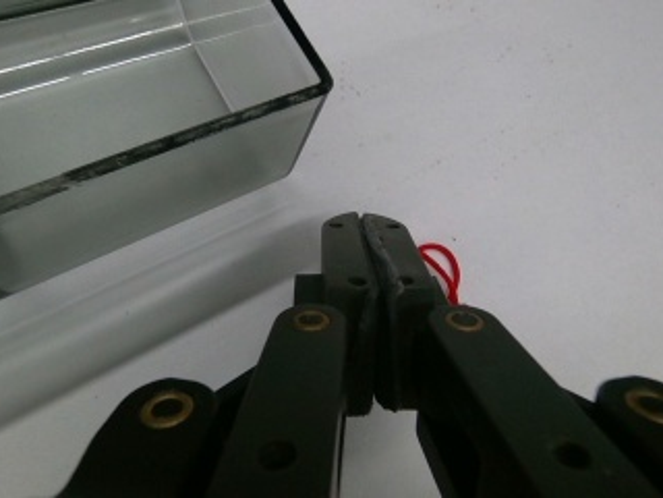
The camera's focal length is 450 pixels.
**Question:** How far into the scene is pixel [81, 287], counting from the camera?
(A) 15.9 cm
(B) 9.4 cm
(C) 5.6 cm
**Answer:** B

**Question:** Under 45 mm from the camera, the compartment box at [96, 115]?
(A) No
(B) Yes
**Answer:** A

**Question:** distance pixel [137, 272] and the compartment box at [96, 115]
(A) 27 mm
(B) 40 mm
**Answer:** B

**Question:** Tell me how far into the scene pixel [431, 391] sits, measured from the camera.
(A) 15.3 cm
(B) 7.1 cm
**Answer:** B

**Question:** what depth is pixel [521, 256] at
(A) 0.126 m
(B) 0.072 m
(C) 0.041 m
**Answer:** A

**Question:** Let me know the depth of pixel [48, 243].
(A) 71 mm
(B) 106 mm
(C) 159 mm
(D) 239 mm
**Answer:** A

